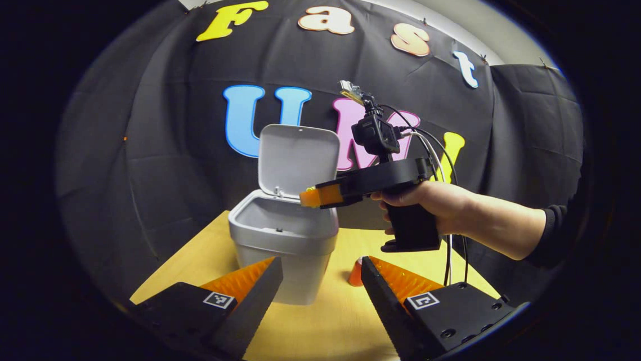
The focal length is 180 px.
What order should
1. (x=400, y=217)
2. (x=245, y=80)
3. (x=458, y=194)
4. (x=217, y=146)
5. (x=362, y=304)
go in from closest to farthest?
(x=458, y=194), (x=400, y=217), (x=362, y=304), (x=245, y=80), (x=217, y=146)

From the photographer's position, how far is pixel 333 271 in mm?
532

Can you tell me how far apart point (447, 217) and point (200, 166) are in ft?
2.750

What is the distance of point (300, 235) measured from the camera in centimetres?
27.4

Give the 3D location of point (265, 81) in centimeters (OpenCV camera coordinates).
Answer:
(-19.9, -39.8, 53.3)

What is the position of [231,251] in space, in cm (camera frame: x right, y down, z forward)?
(-31.7, 28.5, 53.5)

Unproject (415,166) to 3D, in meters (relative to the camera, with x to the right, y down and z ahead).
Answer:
(0.101, -0.017, 0.172)

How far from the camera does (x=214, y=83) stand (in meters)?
0.501

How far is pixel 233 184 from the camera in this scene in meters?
0.705

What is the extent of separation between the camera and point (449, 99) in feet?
1.984

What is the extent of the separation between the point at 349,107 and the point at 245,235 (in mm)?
572

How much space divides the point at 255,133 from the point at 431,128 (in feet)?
2.402

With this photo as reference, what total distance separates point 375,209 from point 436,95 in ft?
2.214

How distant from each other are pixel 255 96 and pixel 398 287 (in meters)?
0.684

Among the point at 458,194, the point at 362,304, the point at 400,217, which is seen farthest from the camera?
the point at 362,304

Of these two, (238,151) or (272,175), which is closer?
(272,175)

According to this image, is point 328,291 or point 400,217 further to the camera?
point 328,291

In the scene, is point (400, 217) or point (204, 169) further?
point (204, 169)

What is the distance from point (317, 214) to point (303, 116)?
0.387 meters

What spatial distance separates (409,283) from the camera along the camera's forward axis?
88mm

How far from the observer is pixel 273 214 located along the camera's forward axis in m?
0.475

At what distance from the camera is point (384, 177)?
0.549 ft

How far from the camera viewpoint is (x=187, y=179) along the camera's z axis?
67.0cm
